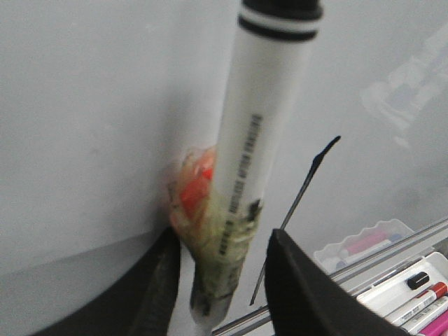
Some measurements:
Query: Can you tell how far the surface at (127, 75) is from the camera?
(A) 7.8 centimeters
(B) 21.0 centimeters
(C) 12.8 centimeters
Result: A
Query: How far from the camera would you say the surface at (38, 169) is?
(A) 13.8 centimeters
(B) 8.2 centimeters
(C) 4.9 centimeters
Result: B
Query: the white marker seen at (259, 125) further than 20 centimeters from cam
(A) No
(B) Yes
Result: A
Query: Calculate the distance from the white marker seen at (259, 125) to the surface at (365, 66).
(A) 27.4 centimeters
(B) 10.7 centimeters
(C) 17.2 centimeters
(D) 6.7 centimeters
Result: D
